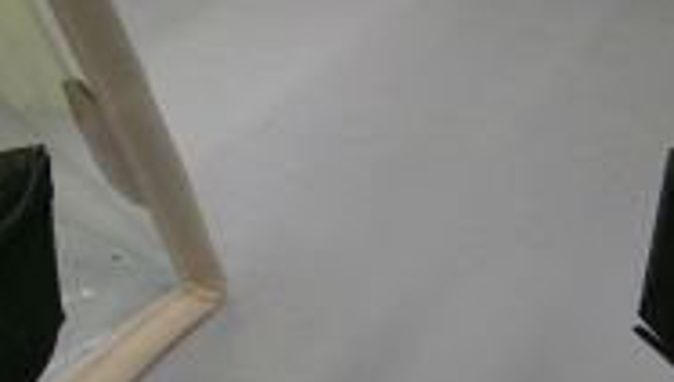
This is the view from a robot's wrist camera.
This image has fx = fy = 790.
How far are the spot at pixel (423, 214) and the spot at pixel (672, 340) from each other (cm)? No need to be exact. Answer in JSON. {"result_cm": 12}
How far are the spot at pixel (192, 88) and the spot at pixel (99, 30) from each other (cm)? No need to be exact. Answer in JSON. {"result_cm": 14}
How far are the spot at pixel (239, 9) and the spot at pixel (160, 329) from each other (cm)? No need to be exact. Answer in JSON. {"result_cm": 18}
